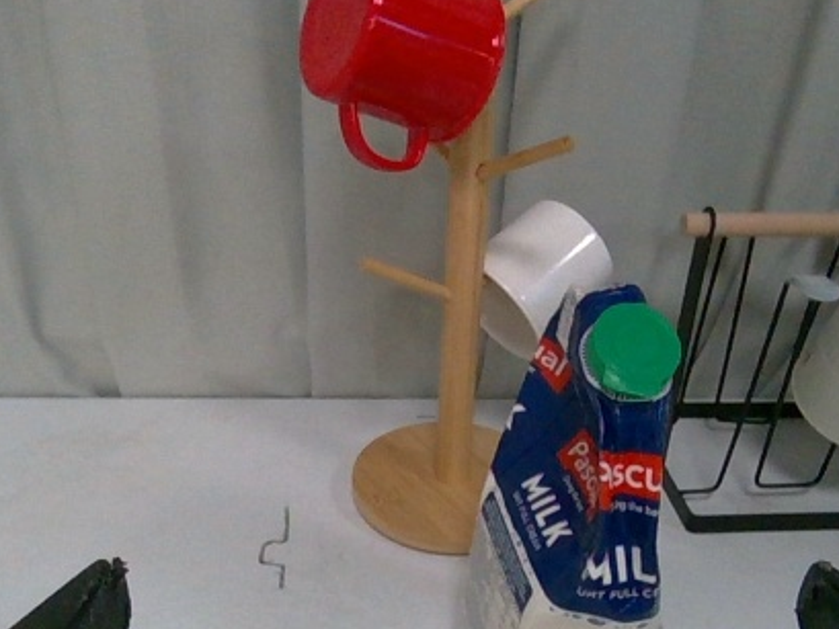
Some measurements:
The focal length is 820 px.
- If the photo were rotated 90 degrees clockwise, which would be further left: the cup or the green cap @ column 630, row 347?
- The green cap.
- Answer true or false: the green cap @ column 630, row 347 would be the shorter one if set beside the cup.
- True.
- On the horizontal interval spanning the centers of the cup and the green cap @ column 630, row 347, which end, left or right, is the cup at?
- Left.
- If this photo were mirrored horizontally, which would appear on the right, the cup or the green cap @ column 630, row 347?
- The cup.
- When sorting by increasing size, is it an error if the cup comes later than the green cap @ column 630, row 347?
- No.
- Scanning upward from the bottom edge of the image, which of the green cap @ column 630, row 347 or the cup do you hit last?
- The cup.
